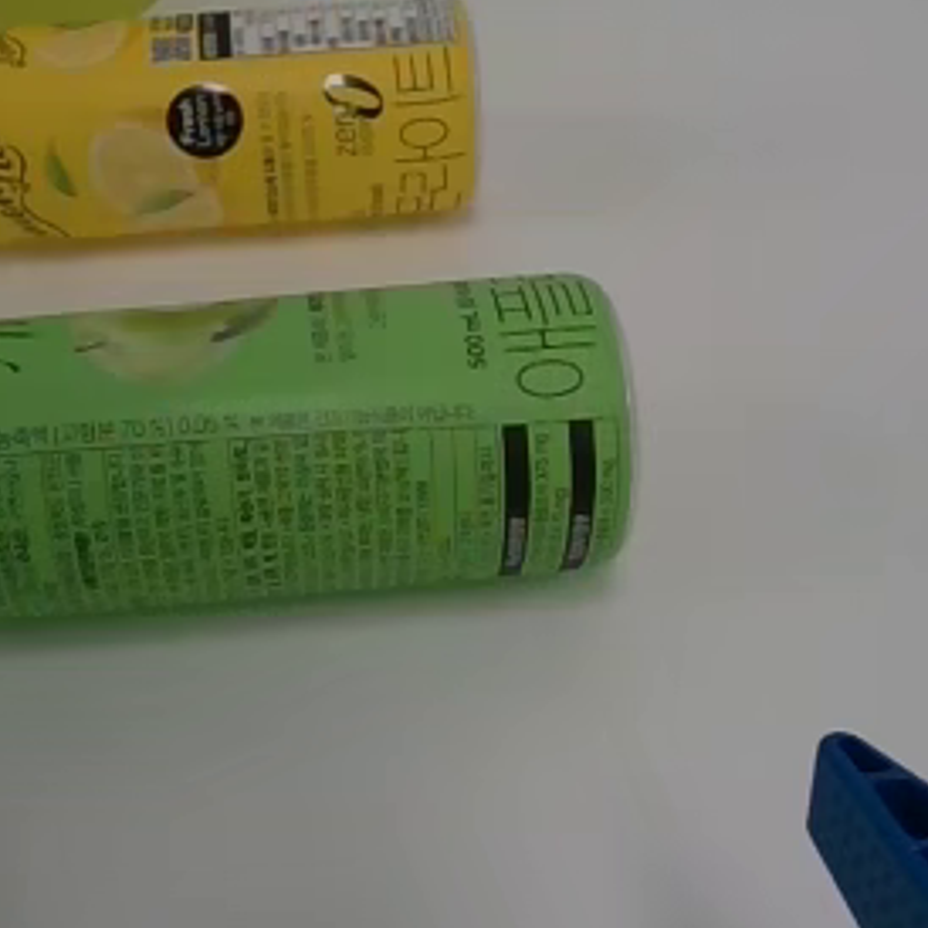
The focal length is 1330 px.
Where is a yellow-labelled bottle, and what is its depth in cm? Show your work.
Position in the image: (181, 130)
Endpoints: (119, 21), (135, 230)
Size in pixels = √((135 - 119)² + (230 - 21)²) = 210 px
Actual size ≈ 6.0 cm
Distance from the camera = focal length · actual size / size in pixels = 1330 · 6.0 / 210 = 38.0 cm
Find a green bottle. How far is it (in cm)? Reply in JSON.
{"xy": [218, 448], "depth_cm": 25.4}
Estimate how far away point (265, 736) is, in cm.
26.7
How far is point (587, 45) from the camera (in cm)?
50.3
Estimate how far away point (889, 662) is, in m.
0.27
